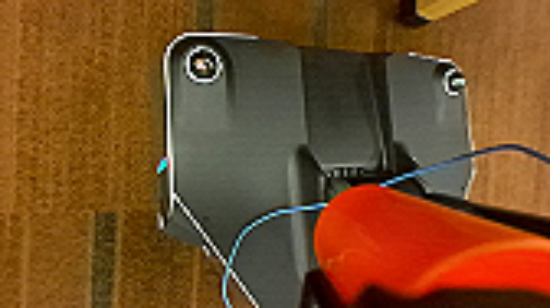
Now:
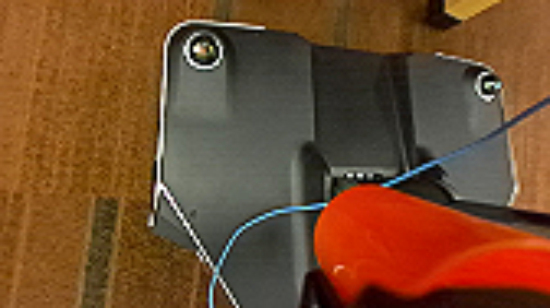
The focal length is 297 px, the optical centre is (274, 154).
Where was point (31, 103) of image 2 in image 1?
[16, 124]
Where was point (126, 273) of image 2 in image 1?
[130, 280]
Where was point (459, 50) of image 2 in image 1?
[429, 46]
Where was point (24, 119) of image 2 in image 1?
[12, 141]
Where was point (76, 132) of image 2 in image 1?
[68, 151]
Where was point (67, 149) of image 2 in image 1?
[60, 168]
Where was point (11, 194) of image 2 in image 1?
[8, 217]
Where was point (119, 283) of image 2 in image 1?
[124, 289]
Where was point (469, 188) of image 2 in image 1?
[439, 188]
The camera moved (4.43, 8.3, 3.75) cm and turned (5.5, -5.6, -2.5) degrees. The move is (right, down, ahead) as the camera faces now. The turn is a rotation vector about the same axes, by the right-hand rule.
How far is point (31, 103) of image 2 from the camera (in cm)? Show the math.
Match in image 1: (16, 124)
Lens distortion: small
Corrected for the turn = (16, 124) rotated by (-5.5, 5.6, 2.5) degrees = (65, 144)
Disparity in y = 144 - 103 = 41 px
Pixels from centre = 144 - 154 = -10 px
Depth = (focal length * move down - pixels from centre * move ahead) / disparity = (297 * 8.3 - (-10) * 3.75) / 41 = (2465.1 - (-37.5)) / 41 = 2502.6 / 41 = 61.0 cm
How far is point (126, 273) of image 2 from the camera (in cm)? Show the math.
Match in image 1: (130, 280)
Lens distortion: small
Corrected for the turn = (130, 280) rotated by (-5.5, 5.6, 2.5) degrees = (153, 303)
Disparity in y = 303 - 273 = 30 px
Pixels from centre = 303 - 154 = 149 px
Depth = (focal length * move down - pixels from centre * move ahead) / disparity = (297 * 8.3 - 149 * 3.75) / 30 = (2465.1 - 558.75) / 30 = 1906.35 / 30 = 63.5 cm
